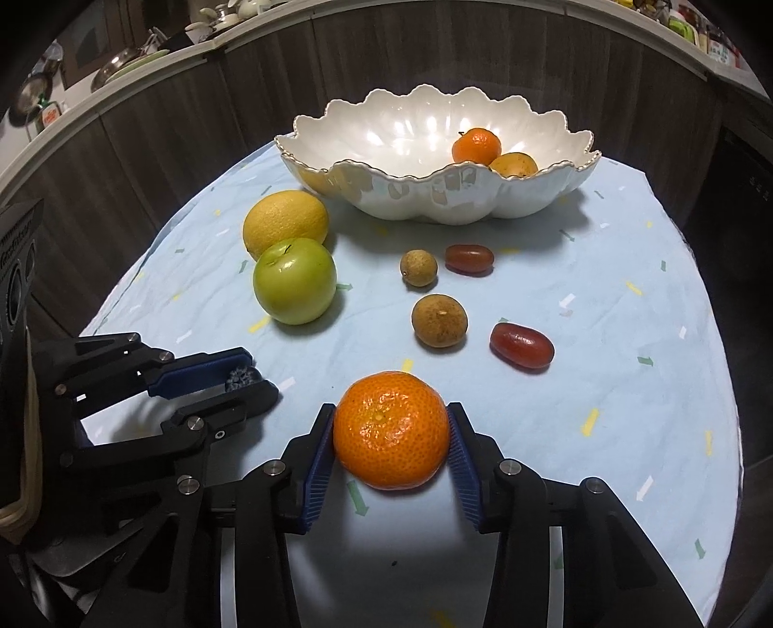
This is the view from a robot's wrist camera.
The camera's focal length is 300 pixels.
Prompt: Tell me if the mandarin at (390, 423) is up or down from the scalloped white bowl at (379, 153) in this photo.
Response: Down.

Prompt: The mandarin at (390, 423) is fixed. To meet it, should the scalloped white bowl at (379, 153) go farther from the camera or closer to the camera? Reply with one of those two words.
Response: Closer.

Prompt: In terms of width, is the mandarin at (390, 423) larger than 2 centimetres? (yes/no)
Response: Yes.

